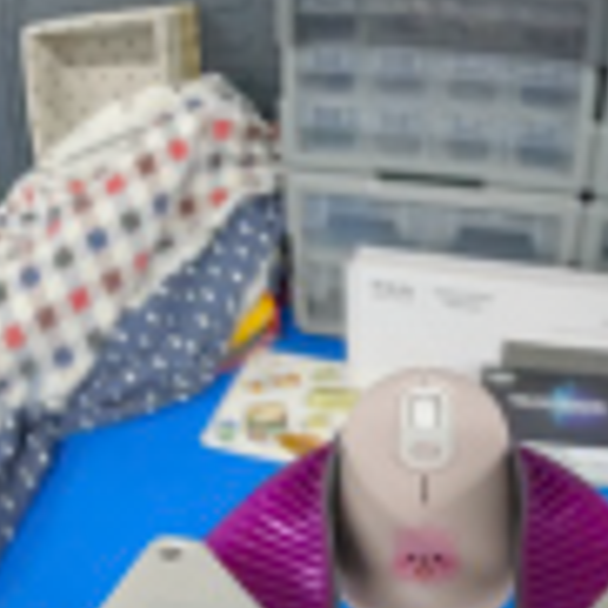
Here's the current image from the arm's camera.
The spot at [257, 337] vs the spot at [584, 464], which is nearer the lens? The spot at [584, 464].
How far is the spot at [56, 230] located from the spot at [571, 310]? Roughly is fine. Approx. 47cm.
How far is the spot at [56, 230] from me, looking through this camera? Roughly is fine. Approx. 51cm.
camera to the spot at [571, 337] distance pls
Roughly is fine. Approx. 48cm.
What's the distance from my viewpoint to the spot at [571, 310]? Roughly is fine. Approx. 47cm.
How much distance lies between the spot at [571, 337] and the spot at [584, 464], point to point? Roughly is fine. Approx. 12cm.
